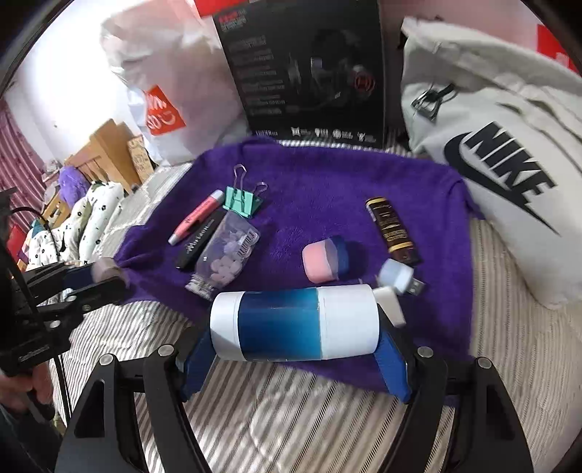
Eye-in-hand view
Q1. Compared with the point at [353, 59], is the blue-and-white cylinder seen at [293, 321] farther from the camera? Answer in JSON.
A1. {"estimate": false}

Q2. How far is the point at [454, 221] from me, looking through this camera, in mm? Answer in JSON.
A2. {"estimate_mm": 160}

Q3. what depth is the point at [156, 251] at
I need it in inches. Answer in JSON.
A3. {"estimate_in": 9.1}

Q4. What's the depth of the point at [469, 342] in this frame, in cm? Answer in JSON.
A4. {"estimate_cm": 10.3}

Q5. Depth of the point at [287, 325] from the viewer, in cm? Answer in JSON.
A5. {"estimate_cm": 9.3}

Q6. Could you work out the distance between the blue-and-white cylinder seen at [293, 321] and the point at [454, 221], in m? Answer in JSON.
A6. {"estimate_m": 0.165}

